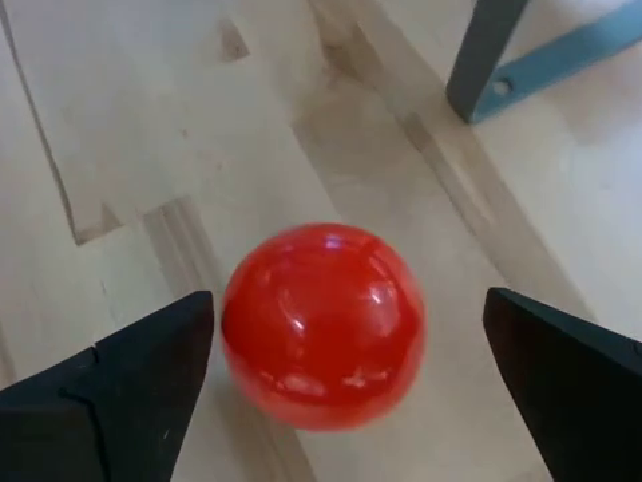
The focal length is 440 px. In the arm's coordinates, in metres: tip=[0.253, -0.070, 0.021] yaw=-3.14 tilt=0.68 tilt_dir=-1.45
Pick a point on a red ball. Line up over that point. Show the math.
Red ball: pixel (324, 326)
Spot straight below the gripper: (359, 313)
Offset right in the image: about -0.008 m
Offset up in the image: about -0.004 m
Image right, in the arm's axes = (cos(yaw), sin(yaw)) = (cos(-3.14), sin(-3.14)) = (-1.000, -0.002)
Image up, in the arm's axes = (-sin(yaw), cos(yaw)) = (0.002, -1.000)
Move = offset right * image right + offset up * image up = -0.008 * (-1.000, -0.002) + (-0.004) * (0.002, -1.000) = (0.008, 0.004) m
Goal = tip + move = (0.253, -0.070) + (0.008, 0.004) = (0.261, -0.066) m
Length of the move = sqrt(0.008^2 + 0.004^2) = 0.009 m
Lined up to begin with (within 0.02 m)? 0.009 < 0.02, so yes
